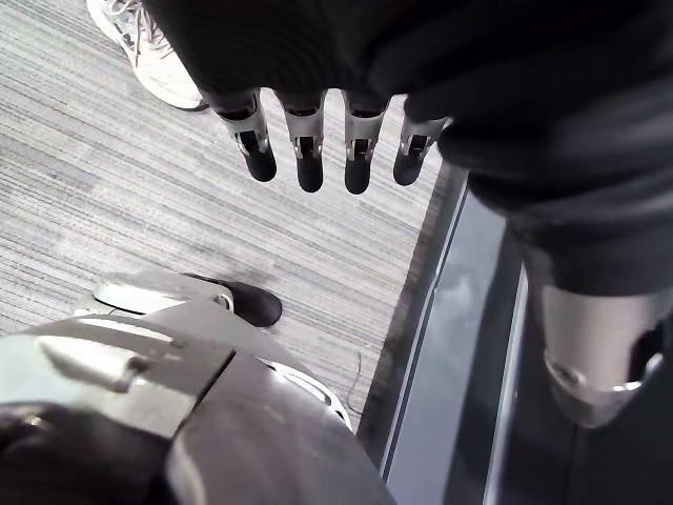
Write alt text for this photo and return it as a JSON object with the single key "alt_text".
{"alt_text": "Wrist-camera view looking down past a robot hand with black-tipped fingers, with a white shoe at the top left and grey and white robot parts below."}
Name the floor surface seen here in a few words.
Grey striped carpet
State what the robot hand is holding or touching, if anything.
The robot hand doesn't appear to be holding anything.
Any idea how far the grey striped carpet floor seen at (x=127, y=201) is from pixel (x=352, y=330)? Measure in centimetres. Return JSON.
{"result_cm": 44.7}
